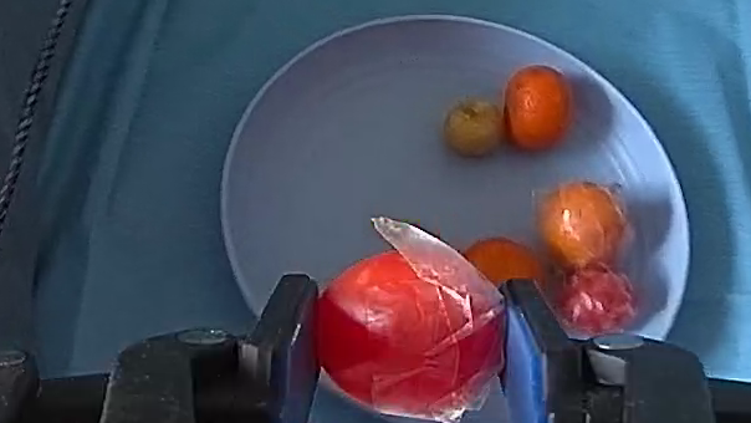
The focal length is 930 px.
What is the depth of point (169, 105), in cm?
40.1
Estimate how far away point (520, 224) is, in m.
0.390
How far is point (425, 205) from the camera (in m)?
0.390
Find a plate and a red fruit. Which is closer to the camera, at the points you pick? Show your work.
Plate: at (305, 116), depth ≈ 39.7 cm
Red fruit: at (404, 346), depth ≈ 13.3 cm
Depths: 13.3 < 39.7
Closer to the camera: red fruit
